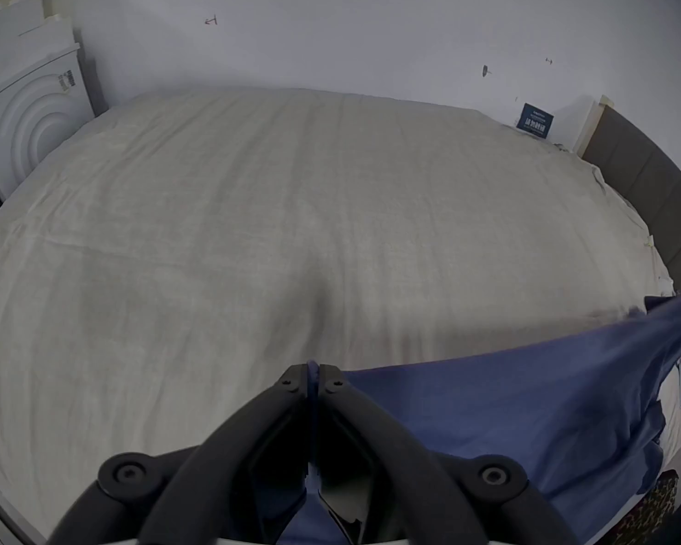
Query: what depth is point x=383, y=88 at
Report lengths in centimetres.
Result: 76.0 centimetres.
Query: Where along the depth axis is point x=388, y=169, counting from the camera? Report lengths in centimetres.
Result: 41.7 centimetres.
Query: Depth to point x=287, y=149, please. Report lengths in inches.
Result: 16.7 inches.
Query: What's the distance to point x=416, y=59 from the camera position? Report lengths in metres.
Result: 0.663 metres.
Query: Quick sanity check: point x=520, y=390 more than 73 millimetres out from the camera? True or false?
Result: True.
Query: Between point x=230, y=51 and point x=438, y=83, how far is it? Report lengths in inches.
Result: 29.5 inches.
